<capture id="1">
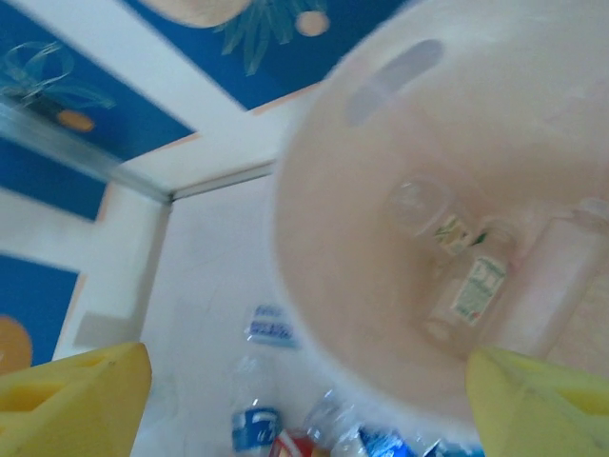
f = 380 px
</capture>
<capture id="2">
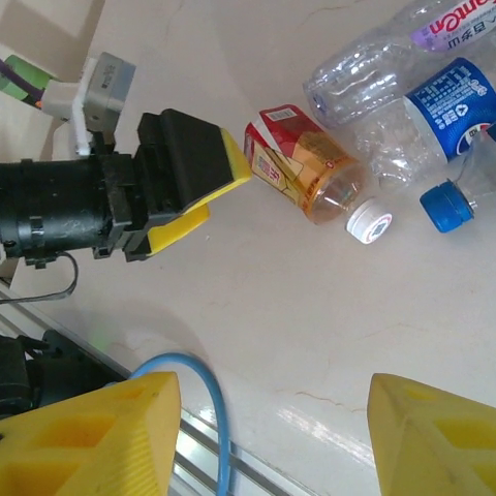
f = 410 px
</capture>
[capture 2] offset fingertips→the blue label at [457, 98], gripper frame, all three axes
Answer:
right by 11.4 centimeters, up by 4.3 centimeters and forward by 19.8 centimeters
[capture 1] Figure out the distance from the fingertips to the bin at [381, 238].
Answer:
~27.6 centimeters
